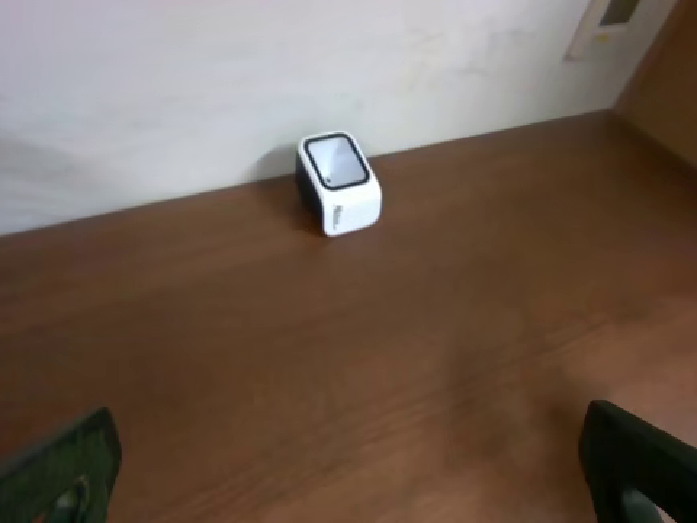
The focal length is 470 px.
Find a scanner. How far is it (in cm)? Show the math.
Location: (340, 183)
Edge pixels: (312, 136), (358, 228)
Apparent size = √((358 − 312)² + (228 − 136)²) = 103 px
Real size ≈ 13.9 cm
Depth = focal length × real size ÷ apparent size = 470 × 13.9 ÷ 103 = 63.4 cm
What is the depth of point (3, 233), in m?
0.579
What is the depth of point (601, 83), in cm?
94.8
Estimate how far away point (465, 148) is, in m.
0.840
